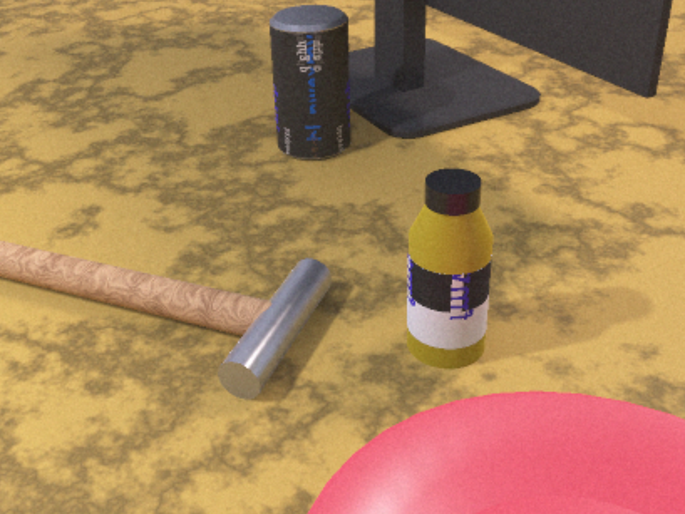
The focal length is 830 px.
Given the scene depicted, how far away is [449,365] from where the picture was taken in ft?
1.613

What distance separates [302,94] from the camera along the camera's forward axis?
68.4cm

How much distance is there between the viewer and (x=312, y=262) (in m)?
0.541

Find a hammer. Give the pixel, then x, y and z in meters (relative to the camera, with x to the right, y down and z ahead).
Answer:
[159,298], at (-0.117, 0.027, 0.521)

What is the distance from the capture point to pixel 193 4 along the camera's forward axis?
1147mm

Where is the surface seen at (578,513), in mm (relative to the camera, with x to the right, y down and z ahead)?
(108, 118, 403)

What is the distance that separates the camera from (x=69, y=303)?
0.552 m

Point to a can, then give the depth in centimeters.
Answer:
[310,81], 67.7 centimeters

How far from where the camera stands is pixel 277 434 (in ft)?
1.477

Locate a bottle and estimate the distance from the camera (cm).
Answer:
(449,272), 45.6 cm

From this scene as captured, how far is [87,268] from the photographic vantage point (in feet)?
1.778

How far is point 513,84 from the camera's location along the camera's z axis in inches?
32.64
